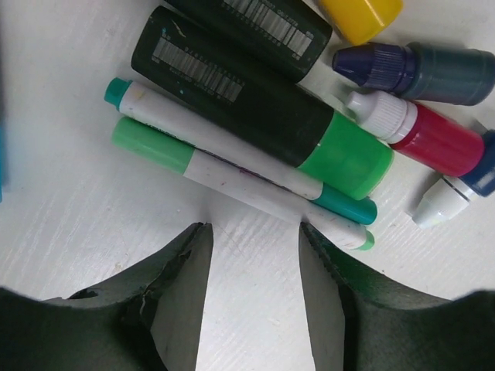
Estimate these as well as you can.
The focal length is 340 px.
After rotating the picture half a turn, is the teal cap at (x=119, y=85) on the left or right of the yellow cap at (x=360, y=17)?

right

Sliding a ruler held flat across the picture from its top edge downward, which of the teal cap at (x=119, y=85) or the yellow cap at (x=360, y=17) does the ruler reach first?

the yellow cap

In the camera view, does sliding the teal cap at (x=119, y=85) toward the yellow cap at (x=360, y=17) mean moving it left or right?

right

